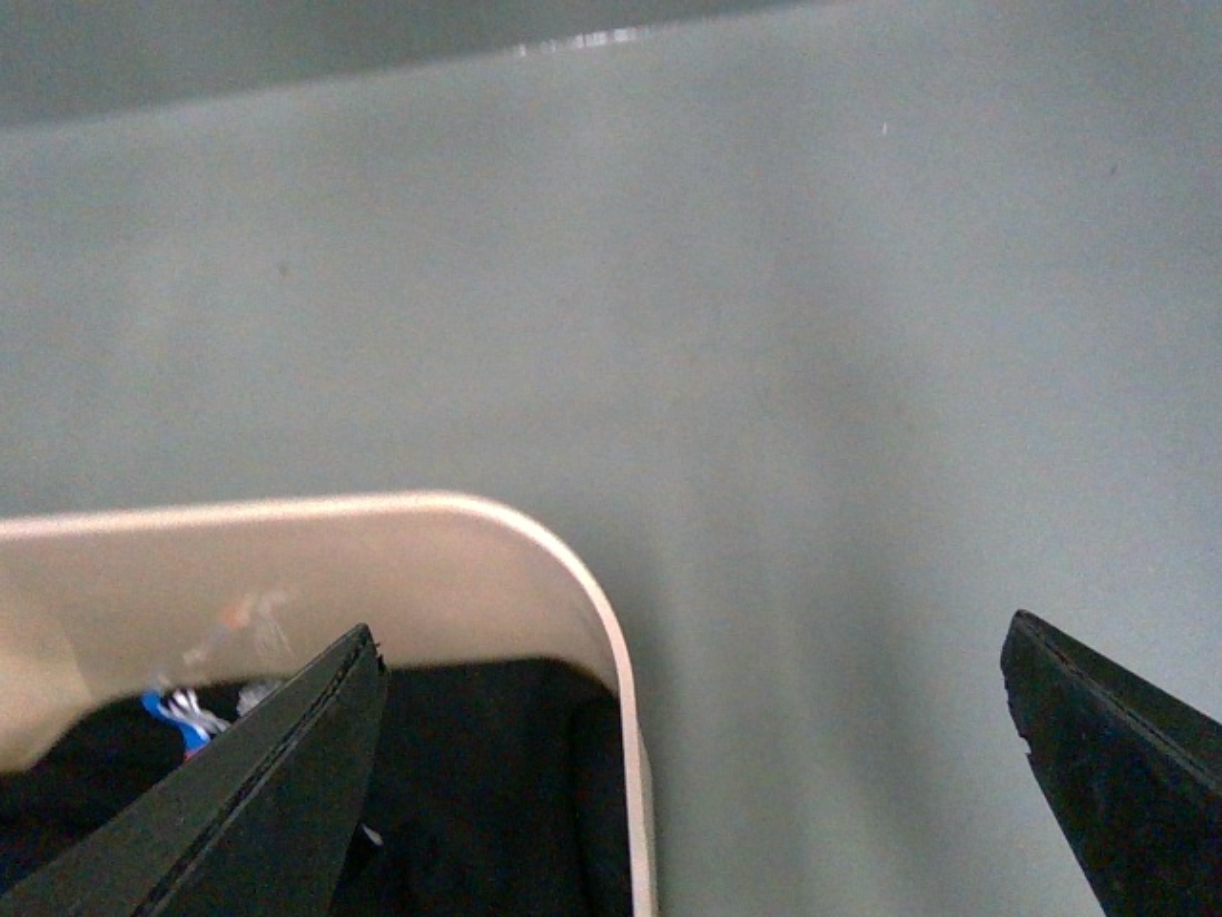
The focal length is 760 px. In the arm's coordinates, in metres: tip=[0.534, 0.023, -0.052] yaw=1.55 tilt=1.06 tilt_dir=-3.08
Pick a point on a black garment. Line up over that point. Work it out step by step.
Black garment: at (493, 803)
Going straight down, the gripper lands at: (719, 826)
Gap right in the picture ≈ -0.076 m
Gap up in the picture ≈ 0.000 m
Picture right, in the arm's axes = (cos(yaw), sin(yaw)) = (cos(1.55), sin(1.55)) = (0.021, 1.000)
Picture up, in the arm's axes = (-sin(yaw), cos(yaw)) = (-1.000, 0.021)
Move = gap right × picture right + gap up × picture up = -0.076 × (0.021, 1.000) + 0.000 × (-1.000, 0.021) = (-0.002, -0.076) m
Goal = tip + move = (0.534, 0.023) + (-0.002, -0.076) = (0.532, -0.053) m
Distance to move = √((-0.002)² + (-0.076)²) = 0.076 m
Lined up before moving (within 0.02 m)? 0.076 ≥ 0.02, so no
